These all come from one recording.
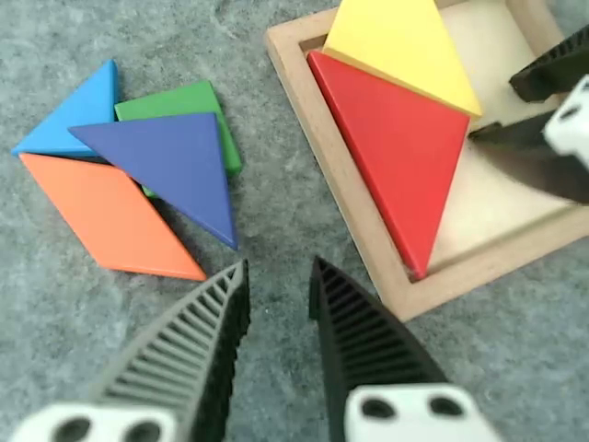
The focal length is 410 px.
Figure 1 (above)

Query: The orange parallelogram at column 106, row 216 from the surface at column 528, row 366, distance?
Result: approx. 150mm
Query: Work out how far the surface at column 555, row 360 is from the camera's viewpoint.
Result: approx. 143mm
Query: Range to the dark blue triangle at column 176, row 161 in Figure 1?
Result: approx. 134mm
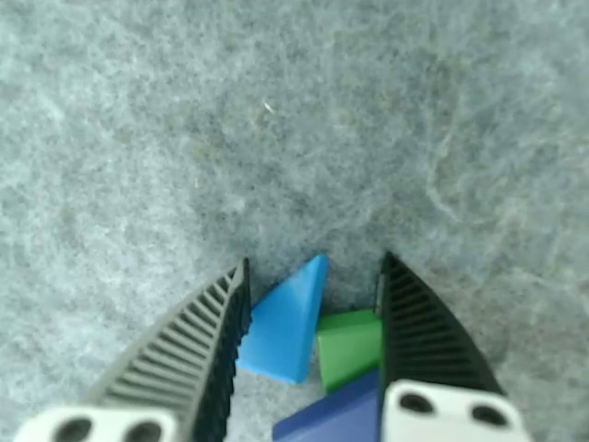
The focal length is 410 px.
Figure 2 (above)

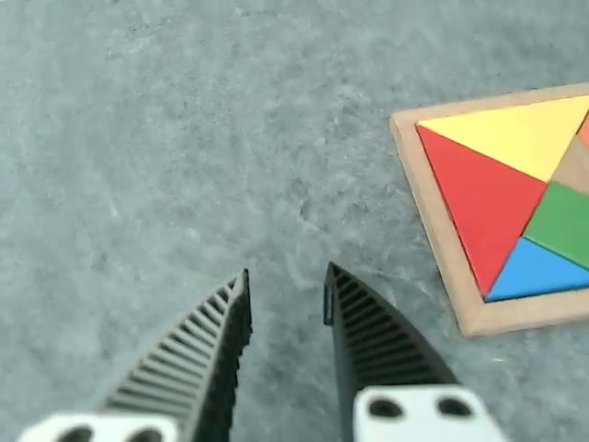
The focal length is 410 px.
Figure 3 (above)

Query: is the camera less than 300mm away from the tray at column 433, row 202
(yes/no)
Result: yes
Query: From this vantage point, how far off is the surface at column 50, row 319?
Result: approx. 179mm
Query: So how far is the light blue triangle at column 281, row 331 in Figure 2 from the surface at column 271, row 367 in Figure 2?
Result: approx. 11mm
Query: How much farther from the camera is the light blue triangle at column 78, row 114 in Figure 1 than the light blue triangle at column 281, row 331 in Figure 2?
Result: 24mm
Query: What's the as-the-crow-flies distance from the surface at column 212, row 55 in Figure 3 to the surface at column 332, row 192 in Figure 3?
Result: approx. 122mm
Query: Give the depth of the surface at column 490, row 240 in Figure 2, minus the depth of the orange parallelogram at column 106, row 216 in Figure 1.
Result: -23mm
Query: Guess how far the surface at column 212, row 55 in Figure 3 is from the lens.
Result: approx. 252mm
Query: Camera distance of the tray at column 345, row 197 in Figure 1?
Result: approx. 148mm
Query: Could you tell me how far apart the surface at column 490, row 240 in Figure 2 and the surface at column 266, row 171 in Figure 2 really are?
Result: approx. 63mm
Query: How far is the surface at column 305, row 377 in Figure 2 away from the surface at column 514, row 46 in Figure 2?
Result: approx. 100mm
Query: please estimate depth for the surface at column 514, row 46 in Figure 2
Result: approx. 98mm
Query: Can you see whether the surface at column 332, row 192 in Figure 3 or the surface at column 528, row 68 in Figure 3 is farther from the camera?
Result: the surface at column 528, row 68 in Figure 3
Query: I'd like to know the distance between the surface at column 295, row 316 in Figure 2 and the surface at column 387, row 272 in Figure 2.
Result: approx. 28mm
